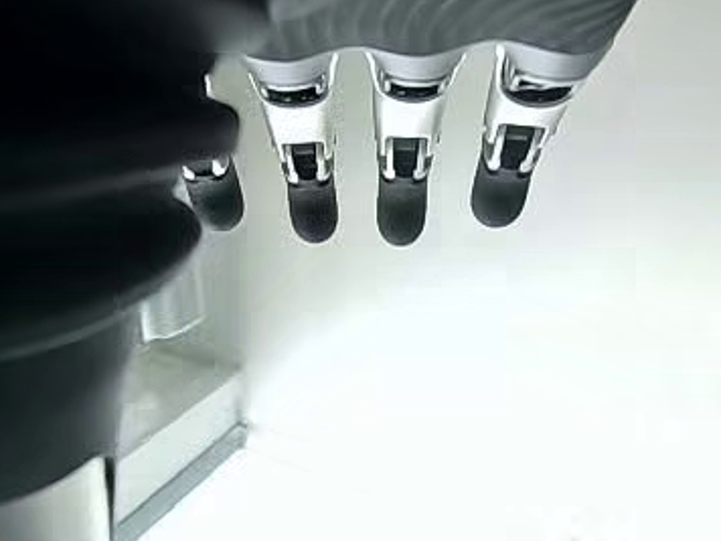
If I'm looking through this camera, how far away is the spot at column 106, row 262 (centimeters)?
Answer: 6.1cm.
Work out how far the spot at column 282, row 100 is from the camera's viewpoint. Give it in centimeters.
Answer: 14.6cm.
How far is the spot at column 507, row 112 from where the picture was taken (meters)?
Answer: 0.153m.
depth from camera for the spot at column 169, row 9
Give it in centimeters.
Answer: 5.8cm.
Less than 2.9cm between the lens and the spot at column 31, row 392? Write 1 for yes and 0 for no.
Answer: 0
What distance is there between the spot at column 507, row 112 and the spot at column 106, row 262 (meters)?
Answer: 0.115m.
